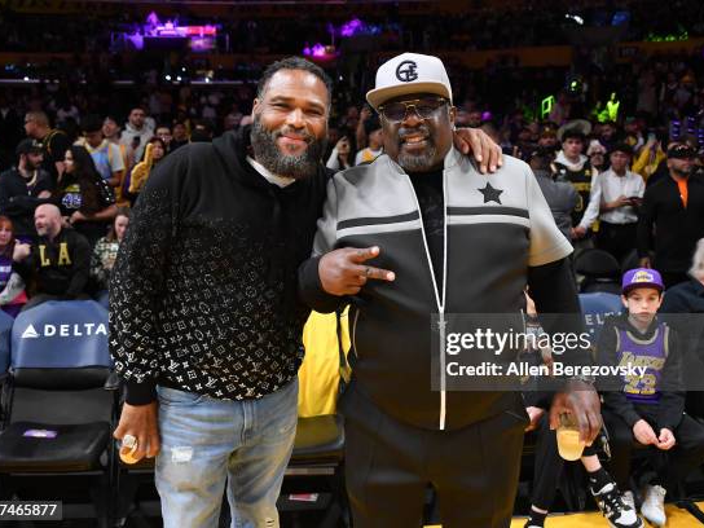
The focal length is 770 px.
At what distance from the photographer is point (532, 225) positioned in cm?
199

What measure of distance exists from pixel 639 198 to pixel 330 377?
12.8 ft

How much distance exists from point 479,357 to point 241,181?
2.54 feet

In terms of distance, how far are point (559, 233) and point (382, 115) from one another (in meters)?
0.56

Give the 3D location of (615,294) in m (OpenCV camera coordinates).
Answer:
(1.61, 0.19, 4.71)

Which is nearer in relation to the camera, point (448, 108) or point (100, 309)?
point (448, 108)

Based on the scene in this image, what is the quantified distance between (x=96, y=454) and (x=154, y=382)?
155cm

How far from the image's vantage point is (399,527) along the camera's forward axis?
2.01m

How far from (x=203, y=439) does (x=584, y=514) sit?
228cm

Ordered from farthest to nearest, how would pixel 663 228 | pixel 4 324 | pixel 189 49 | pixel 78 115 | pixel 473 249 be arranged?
pixel 189 49 → pixel 78 115 → pixel 663 228 → pixel 4 324 → pixel 473 249

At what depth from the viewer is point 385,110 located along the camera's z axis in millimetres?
2029

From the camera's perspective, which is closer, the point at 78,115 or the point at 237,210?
the point at 237,210

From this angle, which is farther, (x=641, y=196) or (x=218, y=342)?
(x=641, y=196)

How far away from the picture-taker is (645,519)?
3.66 metres

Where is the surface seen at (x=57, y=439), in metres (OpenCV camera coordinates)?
(-1.32, 0.79, 3.49)

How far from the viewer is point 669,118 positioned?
12.9 metres

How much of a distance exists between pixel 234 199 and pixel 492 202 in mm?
670

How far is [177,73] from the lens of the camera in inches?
715

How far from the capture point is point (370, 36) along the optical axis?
1870 centimetres

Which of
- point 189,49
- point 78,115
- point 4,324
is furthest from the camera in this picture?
point 189,49

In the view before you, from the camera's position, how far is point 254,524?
91.0 inches

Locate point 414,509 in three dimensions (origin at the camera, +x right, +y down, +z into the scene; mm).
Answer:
(164, 640, 2014)

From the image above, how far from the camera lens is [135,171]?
6.40 metres
